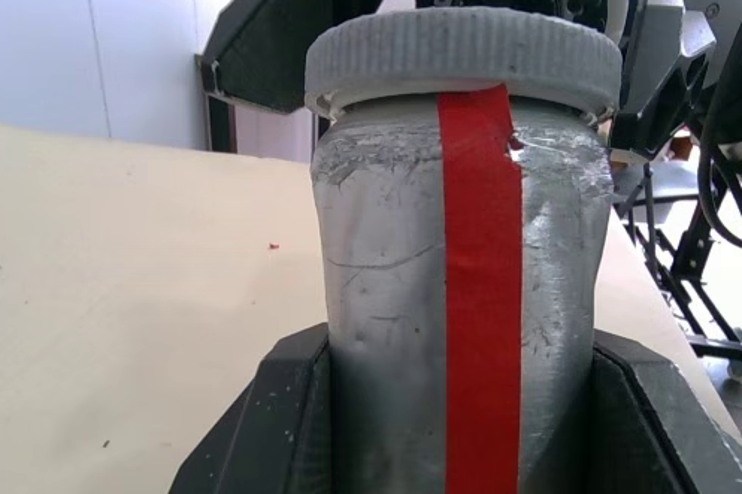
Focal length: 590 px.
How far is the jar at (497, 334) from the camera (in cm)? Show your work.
Actual span ≈ 3.7 cm
Endpoints: (329, 334), (593, 334)
Span in pixels = 593 - 329 = 264 px
Depth = focal length · actual span / span in pixels = 590 · 3.7 / 264 = 8.3 cm
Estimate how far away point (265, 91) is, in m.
0.127
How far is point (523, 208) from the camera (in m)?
0.073
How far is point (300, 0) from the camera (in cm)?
13.0
